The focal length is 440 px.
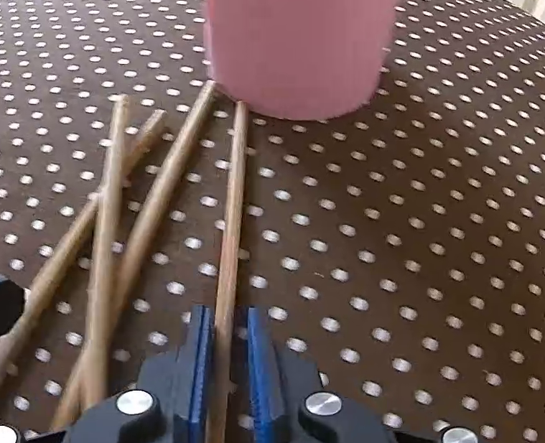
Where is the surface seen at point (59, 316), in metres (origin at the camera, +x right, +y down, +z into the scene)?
(-0.071, 0.032, 0.135)

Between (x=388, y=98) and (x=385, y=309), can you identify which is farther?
(x=388, y=98)

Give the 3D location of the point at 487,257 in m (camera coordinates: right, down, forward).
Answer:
(0.085, 0.014, 0.160)

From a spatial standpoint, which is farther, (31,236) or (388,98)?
(388,98)

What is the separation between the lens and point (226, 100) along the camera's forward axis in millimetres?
195

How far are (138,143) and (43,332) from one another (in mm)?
84

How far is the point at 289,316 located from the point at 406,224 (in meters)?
0.059

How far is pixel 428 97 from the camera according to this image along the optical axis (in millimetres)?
205

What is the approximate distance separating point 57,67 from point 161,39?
5.7cm

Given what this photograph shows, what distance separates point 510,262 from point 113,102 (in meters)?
0.184

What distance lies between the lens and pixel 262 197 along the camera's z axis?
169 millimetres

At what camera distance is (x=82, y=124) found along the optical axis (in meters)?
0.182

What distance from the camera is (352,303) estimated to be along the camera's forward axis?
14.9 centimetres

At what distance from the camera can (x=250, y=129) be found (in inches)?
7.35

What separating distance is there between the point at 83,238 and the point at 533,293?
17.2 centimetres

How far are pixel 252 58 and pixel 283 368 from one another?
0.121 metres

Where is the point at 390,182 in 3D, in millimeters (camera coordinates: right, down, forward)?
(48, -16, 175)

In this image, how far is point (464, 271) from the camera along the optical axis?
0.513 feet

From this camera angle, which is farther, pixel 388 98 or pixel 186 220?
pixel 388 98

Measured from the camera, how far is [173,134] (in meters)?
0.181

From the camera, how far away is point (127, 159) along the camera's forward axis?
16.7 cm
